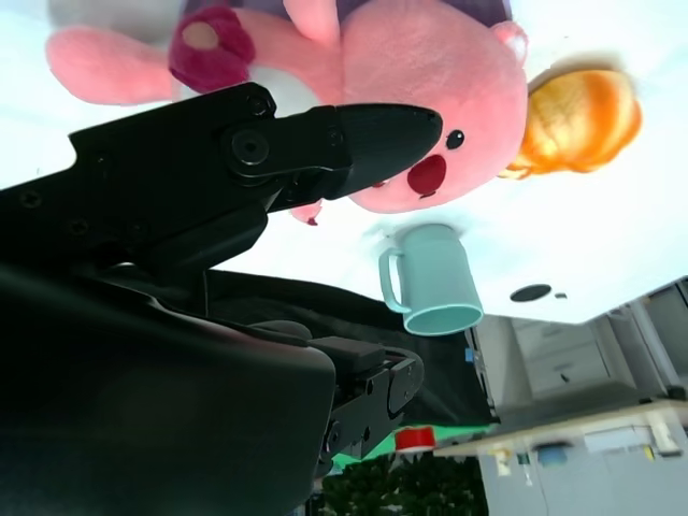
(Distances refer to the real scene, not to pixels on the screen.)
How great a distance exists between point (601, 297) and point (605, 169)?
0.31 metres

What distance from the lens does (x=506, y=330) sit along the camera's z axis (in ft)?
6.51

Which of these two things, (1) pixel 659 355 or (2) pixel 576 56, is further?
(1) pixel 659 355

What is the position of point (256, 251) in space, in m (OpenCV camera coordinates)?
(-0.098, -0.011, 0.460)

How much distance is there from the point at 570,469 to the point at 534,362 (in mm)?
544

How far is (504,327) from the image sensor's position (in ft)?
6.54

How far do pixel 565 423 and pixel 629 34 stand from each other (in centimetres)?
166.1

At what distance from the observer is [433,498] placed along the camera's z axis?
12.183 ft

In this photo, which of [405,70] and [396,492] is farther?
[396,492]

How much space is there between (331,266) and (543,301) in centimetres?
33.3

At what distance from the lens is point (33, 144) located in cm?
31.6

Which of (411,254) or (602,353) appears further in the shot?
(602,353)

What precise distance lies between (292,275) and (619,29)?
14.81 inches

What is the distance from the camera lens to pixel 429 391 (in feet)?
3.18

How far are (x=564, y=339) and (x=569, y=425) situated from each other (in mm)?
349

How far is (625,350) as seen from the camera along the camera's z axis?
65.82 inches

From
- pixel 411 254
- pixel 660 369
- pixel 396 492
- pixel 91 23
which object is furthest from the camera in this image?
pixel 396 492

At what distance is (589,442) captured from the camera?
171.6cm

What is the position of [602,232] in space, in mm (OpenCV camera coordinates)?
(283, -31, 465)

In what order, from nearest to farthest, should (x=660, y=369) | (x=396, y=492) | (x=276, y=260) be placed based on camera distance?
(x=276, y=260), (x=660, y=369), (x=396, y=492)

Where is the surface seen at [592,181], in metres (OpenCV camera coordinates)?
(0.226, -0.073, 0.386)

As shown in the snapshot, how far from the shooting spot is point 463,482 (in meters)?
3.70

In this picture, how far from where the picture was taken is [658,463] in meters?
1.63
